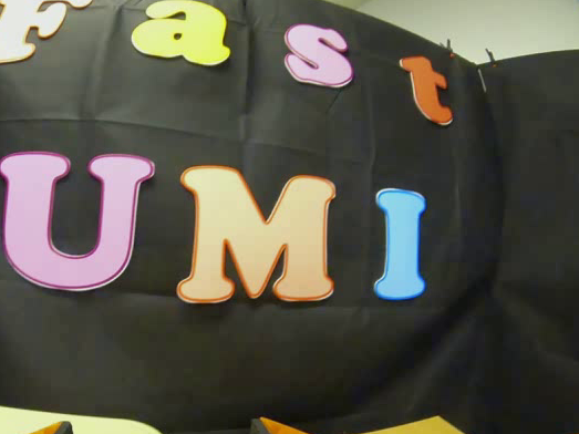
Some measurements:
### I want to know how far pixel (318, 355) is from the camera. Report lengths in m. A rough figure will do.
0.71 meters.

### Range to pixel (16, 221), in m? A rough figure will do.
0.48 meters.

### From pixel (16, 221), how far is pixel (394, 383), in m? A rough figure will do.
0.98 meters.

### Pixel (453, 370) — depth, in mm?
843 millimeters.

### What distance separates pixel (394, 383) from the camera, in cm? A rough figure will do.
81 centimeters.

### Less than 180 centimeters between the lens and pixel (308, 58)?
Yes.

